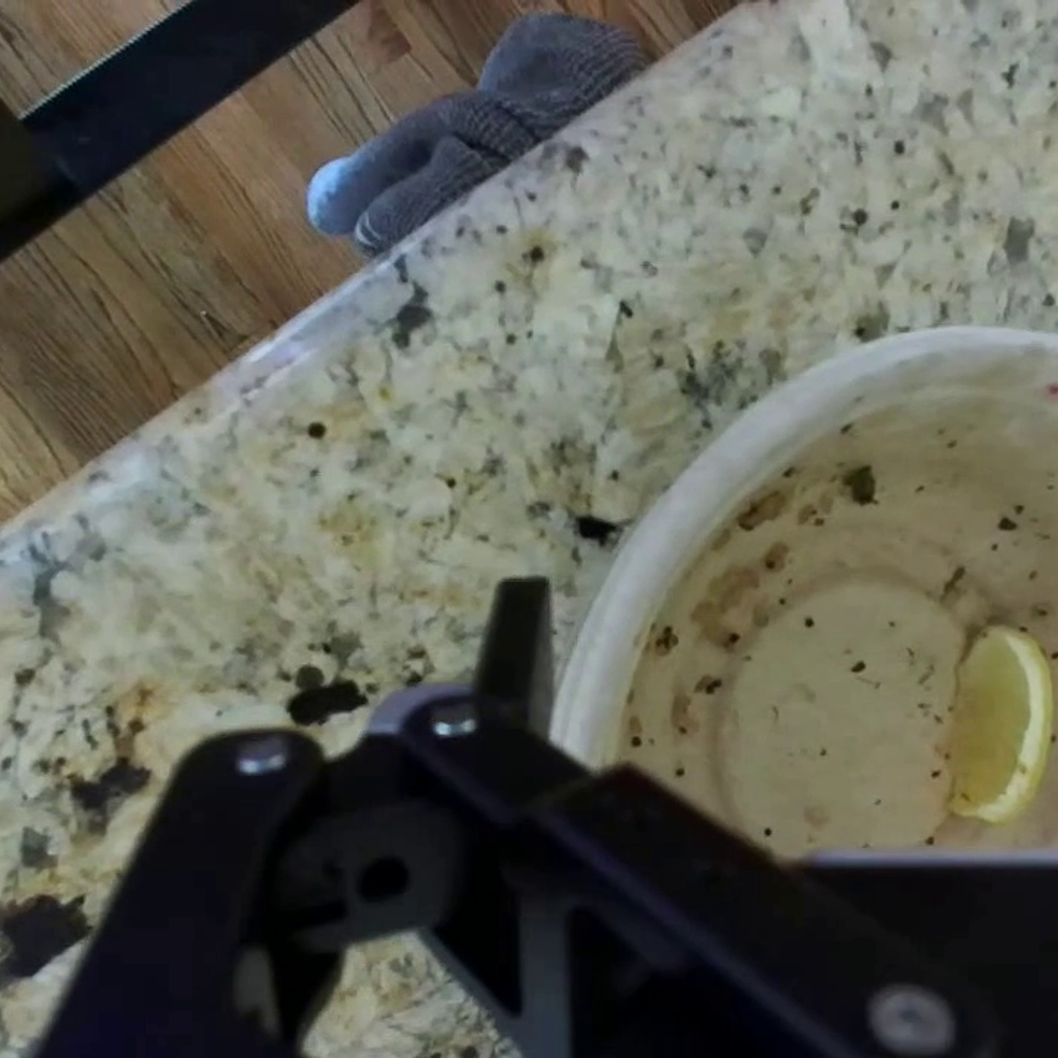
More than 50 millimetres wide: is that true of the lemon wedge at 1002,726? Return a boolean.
False

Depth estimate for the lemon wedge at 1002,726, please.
28.8 centimetres.

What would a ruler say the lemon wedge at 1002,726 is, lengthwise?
5.4 centimetres.

